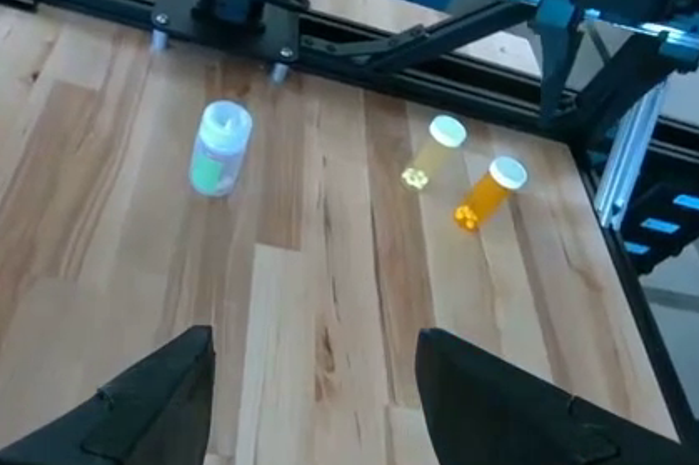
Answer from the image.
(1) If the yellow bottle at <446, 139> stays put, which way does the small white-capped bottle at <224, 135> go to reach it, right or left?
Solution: right
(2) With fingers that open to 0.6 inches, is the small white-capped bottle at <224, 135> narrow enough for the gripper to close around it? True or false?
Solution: False.
